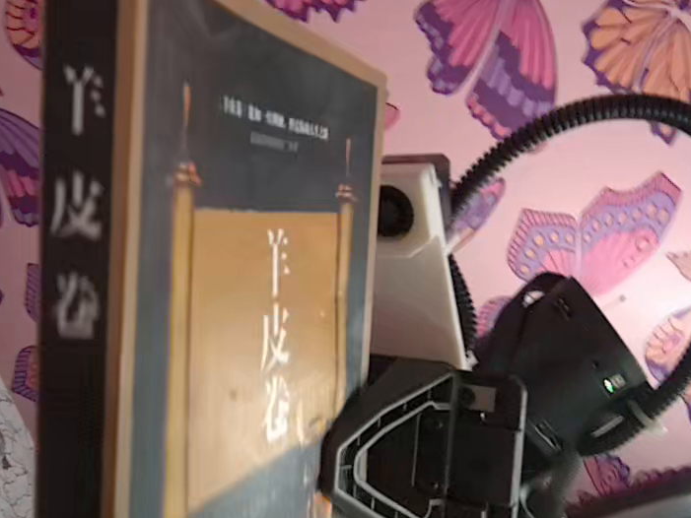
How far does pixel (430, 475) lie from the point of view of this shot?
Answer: 24.9 cm
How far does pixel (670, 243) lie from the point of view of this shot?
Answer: 76.8 cm
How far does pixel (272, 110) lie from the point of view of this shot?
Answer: 14.7 cm
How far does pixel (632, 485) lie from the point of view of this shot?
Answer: 85.1 cm
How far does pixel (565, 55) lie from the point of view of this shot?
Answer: 69.5 cm
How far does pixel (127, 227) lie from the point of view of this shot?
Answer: 9.5 cm
